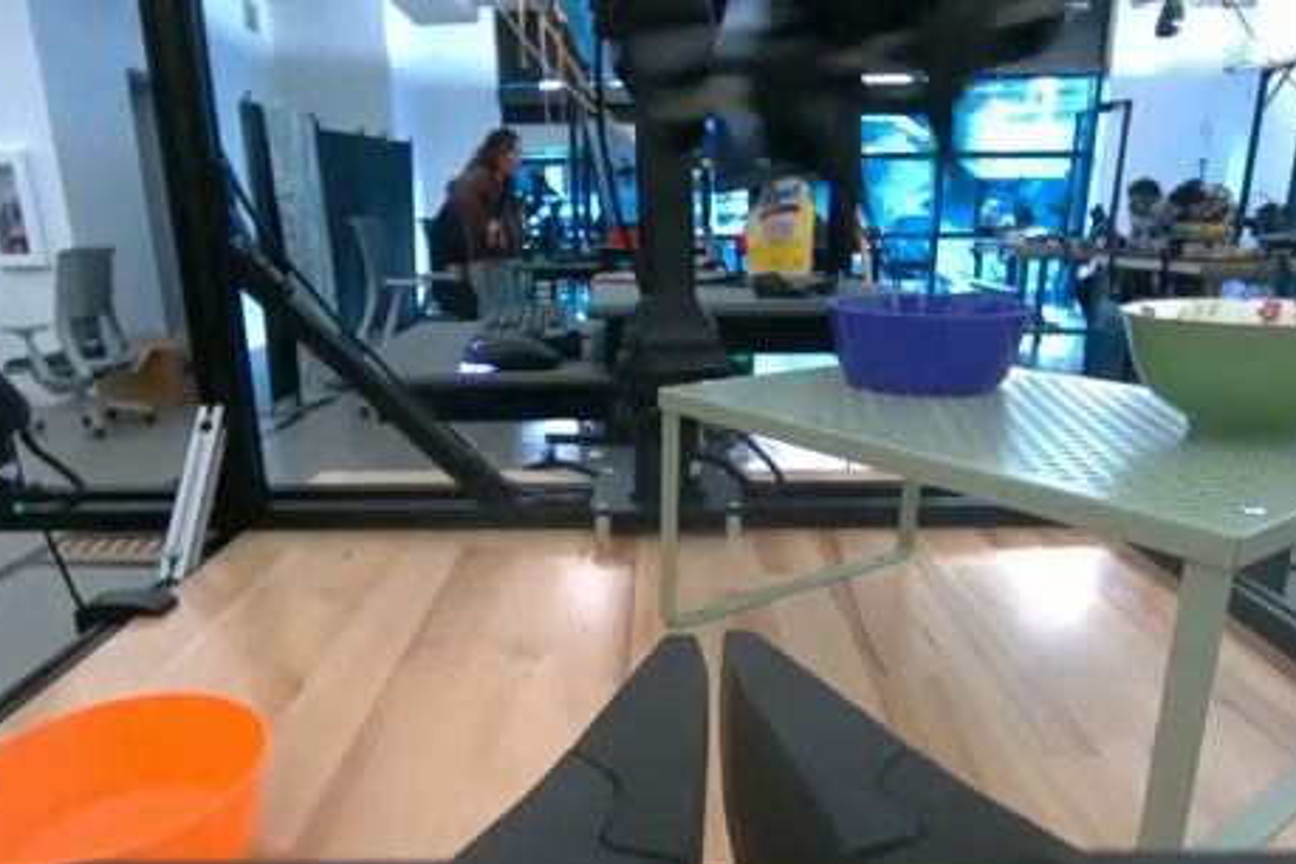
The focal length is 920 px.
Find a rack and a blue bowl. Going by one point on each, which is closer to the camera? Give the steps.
Rack: pixel (1088, 450), depth ≈ 38.8 cm
Blue bowl: pixel (927, 343), depth ≈ 50.9 cm
Depths: 38.8 < 50.9
Answer: rack
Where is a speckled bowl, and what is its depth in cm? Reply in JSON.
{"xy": [1283, 357], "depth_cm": 36.8}
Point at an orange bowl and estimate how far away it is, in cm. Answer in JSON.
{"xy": [105, 783], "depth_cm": 40.0}
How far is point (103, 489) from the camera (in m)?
0.809
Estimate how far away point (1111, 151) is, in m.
3.958
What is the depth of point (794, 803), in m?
0.074
